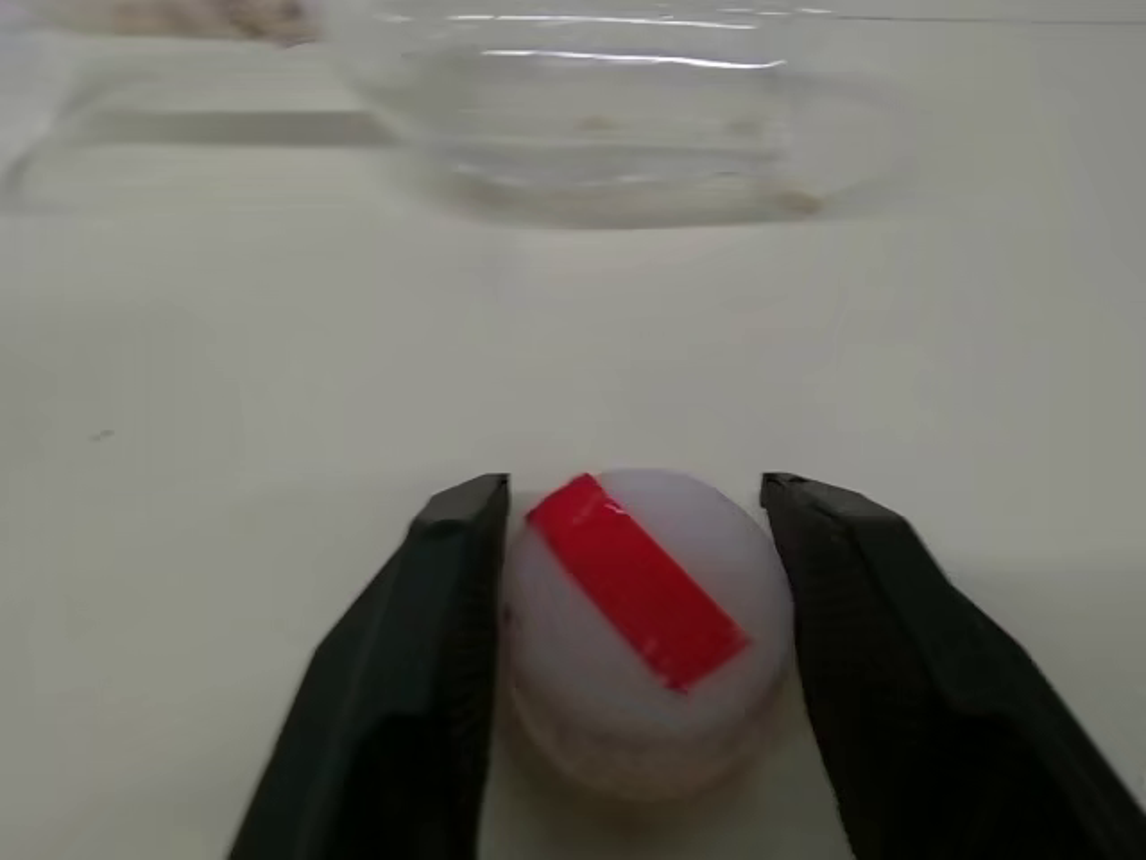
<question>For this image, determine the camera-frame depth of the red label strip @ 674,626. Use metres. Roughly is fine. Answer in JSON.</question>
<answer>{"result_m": 0.08}</answer>
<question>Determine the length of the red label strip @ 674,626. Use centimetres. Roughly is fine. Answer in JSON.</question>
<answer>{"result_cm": 3}</answer>
